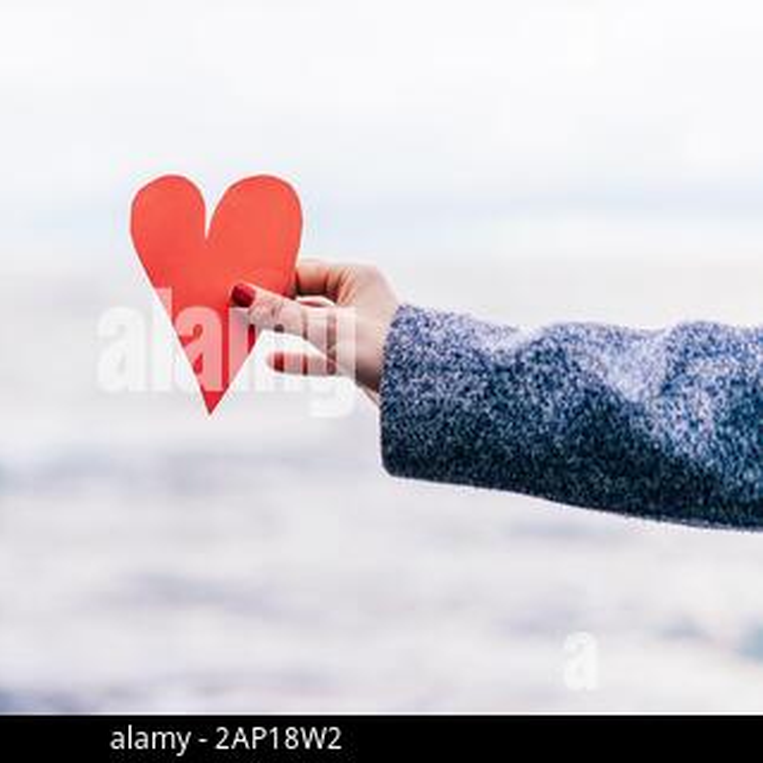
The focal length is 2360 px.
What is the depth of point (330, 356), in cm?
131.8
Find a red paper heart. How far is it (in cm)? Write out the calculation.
Location: (215, 263)
Opposite edges: (208, 411), (227, 189)
Apparent span = sqrt((227 - 208)**2 + (411 - 189)**2) = 223 px
Physical span ~ 14.3 cm
Depth = focal length * physical span / apparent span = 2360 * 14.3 / 223 = 151.3 cm
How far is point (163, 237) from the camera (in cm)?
152.7
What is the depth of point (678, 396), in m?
1.239
